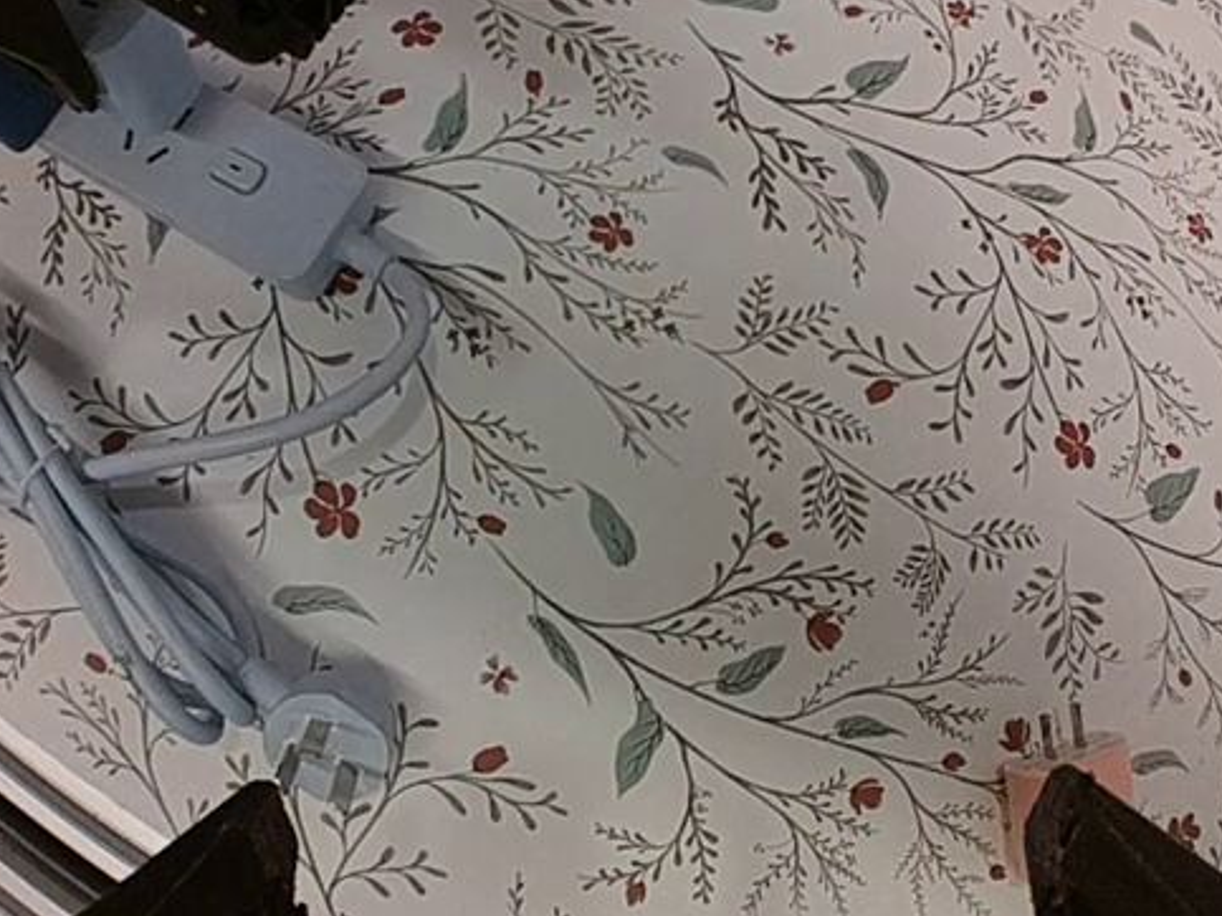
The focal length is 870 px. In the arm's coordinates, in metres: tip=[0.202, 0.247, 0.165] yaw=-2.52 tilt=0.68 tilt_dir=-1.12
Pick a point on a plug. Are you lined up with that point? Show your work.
Plug: at (330, 727)
Where the gripper would land if lowered vertically: (587, 694)
Offset right in the picture ≈ -0.071 m
Offset up in the picture ≈ -0.008 m
Picture right, in the arm's axes = (cos(yaw), sin(yaw)) = (cos(-2.52), sin(-2.52)) = (-0.813, -0.582)
Picture up, in the arm's axes = (-sin(yaw), cos(yaw)) = (0.582, -0.813)
Move = offset right · picture right + offset up · picture up = -0.071 · (-0.813, -0.582) + (-0.008) · (0.582, -0.813) = (0.053, 0.048) m
Goal = tip + move = (0.202, 0.247) + (0.053, 0.048) = (0.255, 0.295) m
Distance to move = √(0.053² + 0.048²) = 0.072 m
Lined up (within 0.02 m)? 0.072 ≥ 0.02, so no
